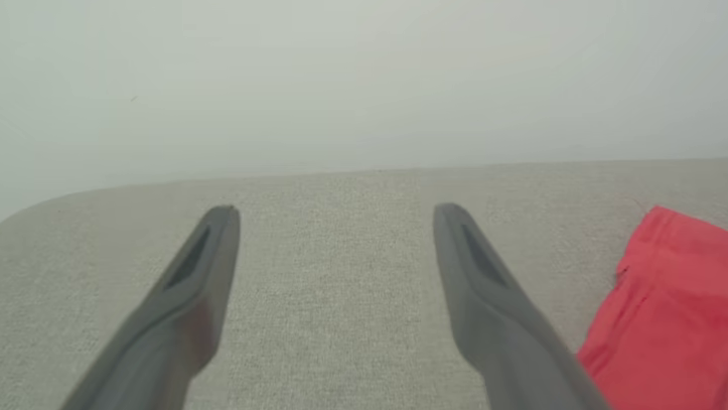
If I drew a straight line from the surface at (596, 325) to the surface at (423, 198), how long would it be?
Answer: 19.2 centimetres.
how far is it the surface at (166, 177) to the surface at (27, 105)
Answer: 20.2 centimetres.
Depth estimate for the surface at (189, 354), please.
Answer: 7.8 centimetres.
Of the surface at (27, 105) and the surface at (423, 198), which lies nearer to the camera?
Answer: The surface at (423, 198).
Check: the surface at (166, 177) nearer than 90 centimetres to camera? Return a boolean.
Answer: True
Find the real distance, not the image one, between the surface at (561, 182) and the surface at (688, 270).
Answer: 15.4 centimetres.
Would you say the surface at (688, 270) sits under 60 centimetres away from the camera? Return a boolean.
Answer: True
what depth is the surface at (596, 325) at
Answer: 26.8 centimetres.
